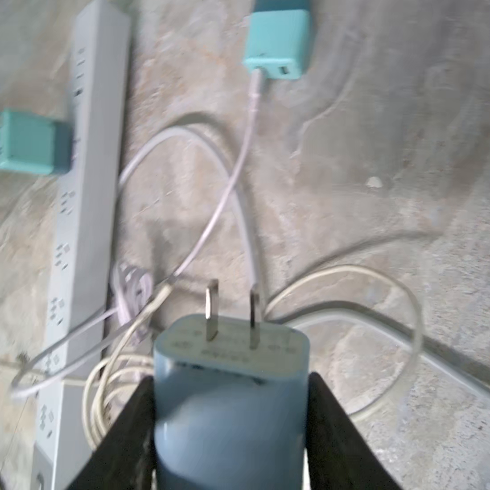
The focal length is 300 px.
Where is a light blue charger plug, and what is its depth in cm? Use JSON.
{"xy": [231, 390], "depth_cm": 7.4}
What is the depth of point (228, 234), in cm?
23.4
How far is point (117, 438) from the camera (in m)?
0.070
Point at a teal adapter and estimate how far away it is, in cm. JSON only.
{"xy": [281, 20], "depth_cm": 20.6}
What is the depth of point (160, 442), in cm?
8.0
